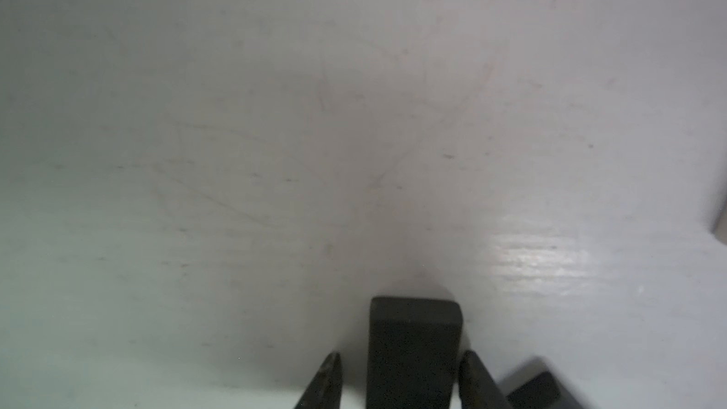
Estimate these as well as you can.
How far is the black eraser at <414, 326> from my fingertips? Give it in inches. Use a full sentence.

The straight-line distance between the gripper tips and the black eraser at <414, 326> is 0.9 in.

